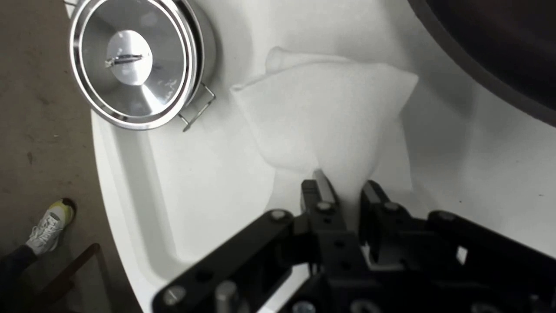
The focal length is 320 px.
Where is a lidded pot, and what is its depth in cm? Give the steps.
Position in the image: (135, 65)
Opposite edges: (71, 64), (213, 64)
Size in the image = 213 - 71 = 142 px
Real size: about 10.7 cm
Depth = focal length * real size / size in the image = 320 * 10.7 / 142 = 24.1 cm
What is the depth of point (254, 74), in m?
0.247
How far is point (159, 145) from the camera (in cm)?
29.0
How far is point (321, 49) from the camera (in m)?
0.229
